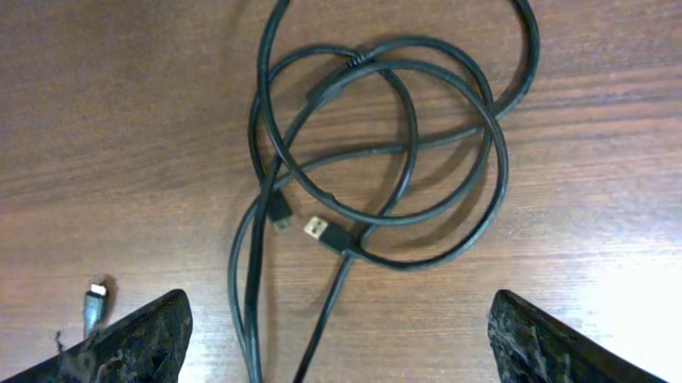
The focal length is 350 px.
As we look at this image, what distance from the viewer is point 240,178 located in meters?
0.243

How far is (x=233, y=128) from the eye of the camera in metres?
0.243

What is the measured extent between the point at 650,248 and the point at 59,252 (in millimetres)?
413

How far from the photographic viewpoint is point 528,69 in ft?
0.658

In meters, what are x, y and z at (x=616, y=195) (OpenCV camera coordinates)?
(0.159, 0.003, 0.195)

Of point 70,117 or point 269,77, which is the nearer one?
point 269,77

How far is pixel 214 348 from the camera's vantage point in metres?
0.253

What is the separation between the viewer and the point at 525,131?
0.204 meters

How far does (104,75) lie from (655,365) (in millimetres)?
412

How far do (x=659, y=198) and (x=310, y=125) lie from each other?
207 millimetres

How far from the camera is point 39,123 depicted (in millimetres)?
279

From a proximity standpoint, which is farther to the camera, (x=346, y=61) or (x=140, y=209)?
(x=140, y=209)

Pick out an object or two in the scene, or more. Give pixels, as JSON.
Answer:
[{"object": "cables", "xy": [374, 138]}]

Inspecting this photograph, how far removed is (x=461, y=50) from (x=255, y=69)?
0.445 feet

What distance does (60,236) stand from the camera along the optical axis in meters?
0.278

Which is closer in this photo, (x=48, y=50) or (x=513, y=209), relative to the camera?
(x=513, y=209)

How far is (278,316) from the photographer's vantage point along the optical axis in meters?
0.241

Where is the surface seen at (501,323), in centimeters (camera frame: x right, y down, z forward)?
(4.2, 3.5, 8.9)
